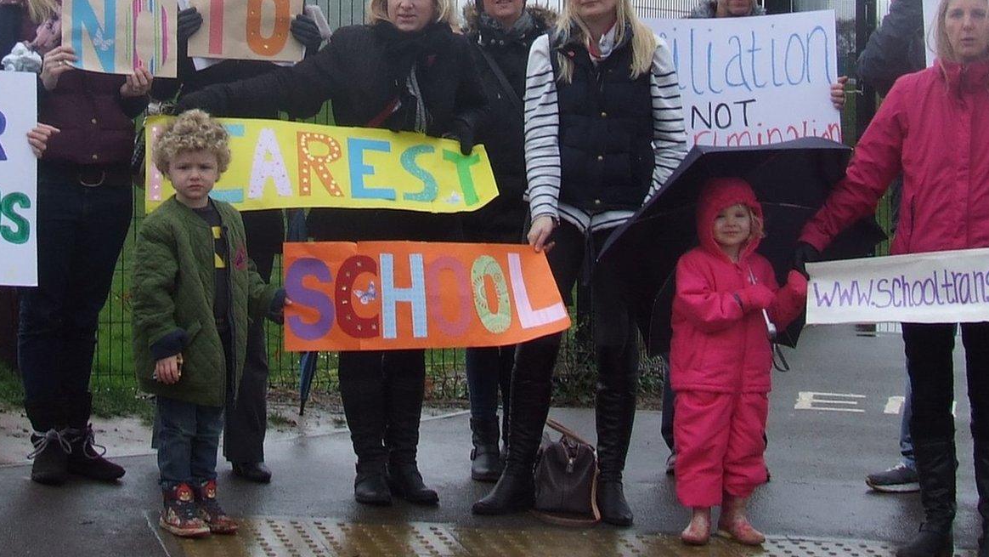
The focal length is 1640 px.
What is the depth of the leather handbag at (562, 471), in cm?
577.7
